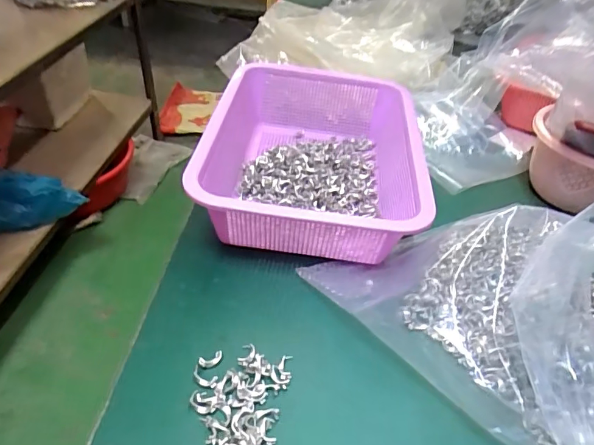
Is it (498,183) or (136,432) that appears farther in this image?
(498,183)

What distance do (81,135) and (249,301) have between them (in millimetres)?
1323

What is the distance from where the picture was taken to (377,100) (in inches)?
23.61

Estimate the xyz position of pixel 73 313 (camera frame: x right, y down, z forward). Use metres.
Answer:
(-0.581, 0.239, 1.194)

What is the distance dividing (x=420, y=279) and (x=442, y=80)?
0.404 metres

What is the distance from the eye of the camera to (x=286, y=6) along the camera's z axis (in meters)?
0.911

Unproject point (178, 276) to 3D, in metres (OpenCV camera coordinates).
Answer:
(-0.108, 0.049, 0.417)

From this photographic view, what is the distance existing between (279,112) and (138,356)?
14.51 inches

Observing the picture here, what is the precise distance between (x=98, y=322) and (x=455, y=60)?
103.3 centimetres

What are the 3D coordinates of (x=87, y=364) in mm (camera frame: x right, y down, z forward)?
(-518, 351, 1131)

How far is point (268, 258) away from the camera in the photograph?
1.464 feet

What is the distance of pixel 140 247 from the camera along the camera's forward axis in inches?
57.66

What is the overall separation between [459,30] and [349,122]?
476 mm

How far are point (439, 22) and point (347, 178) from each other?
52.7cm

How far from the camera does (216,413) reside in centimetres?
32.5

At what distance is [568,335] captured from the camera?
13.47 inches

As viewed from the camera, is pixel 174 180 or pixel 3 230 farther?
pixel 174 180

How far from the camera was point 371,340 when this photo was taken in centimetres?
36.5

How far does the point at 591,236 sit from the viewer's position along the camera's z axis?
0.286m

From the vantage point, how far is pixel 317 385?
348mm

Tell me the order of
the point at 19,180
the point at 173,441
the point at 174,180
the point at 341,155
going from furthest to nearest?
the point at 174,180 > the point at 19,180 > the point at 341,155 > the point at 173,441

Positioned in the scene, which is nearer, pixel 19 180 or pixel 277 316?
pixel 277 316

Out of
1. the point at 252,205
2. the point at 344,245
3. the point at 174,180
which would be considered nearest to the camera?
the point at 252,205
